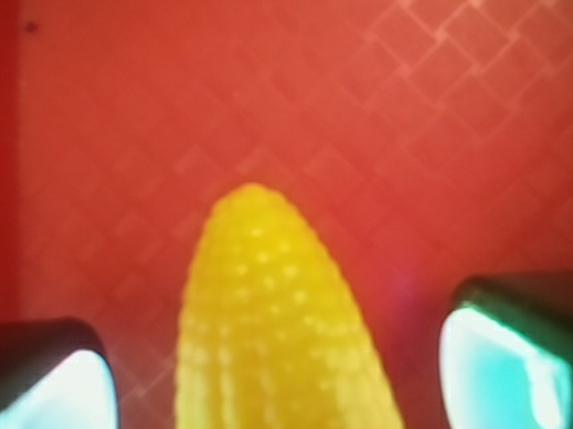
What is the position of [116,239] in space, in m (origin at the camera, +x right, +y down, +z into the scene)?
(-0.031, 0.005, 0.079)

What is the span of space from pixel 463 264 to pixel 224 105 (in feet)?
0.159

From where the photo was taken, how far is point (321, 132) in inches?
2.89

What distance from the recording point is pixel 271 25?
2.88 inches

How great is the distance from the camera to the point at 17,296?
8.2 centimetres

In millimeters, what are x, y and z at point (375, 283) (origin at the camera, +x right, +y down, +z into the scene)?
(15, 12, 74)

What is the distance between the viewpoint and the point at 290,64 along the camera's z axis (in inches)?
2.89

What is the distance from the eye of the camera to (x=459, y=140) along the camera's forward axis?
0.071 metres

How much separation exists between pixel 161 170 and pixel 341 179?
32 mm

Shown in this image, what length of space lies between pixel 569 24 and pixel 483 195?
0.032 m

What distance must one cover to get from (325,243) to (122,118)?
0.042 metres

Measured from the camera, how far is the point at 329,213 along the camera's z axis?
0.074 m

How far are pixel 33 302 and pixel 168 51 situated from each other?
54 mm

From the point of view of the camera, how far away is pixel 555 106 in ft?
0.225

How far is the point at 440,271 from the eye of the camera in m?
0.073

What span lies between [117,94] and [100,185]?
0.055 feet

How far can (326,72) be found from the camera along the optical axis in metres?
0.073

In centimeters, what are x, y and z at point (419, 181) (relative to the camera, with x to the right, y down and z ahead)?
(2.2, -0.5, 7.2)
